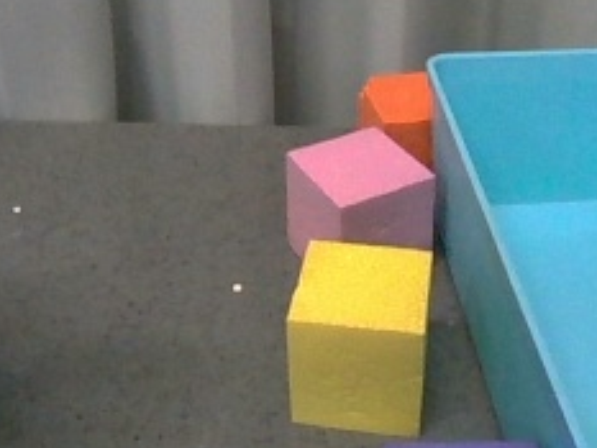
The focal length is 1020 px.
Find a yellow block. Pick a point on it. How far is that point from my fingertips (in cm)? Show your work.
Where the fingertips would meet: pixel (383, 374), depth ≈ 10.0 cm
Yellow block: pixel (357, 323), depth ≈ 42.9 cm
Forward = object depth - fingertip depth = 42.9 - 10.0 = 32.9 cm
Right of the fingertips ≈ 1.5 cm
Down from the fingertips ≈ 5.2 cm
Total distance = √(forward² + right² + down²) = √(32.9² + 1.5² + 5.2²) = 33.3 cm
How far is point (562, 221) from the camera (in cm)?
60.1
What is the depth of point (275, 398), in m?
0.479
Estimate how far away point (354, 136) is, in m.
0.567
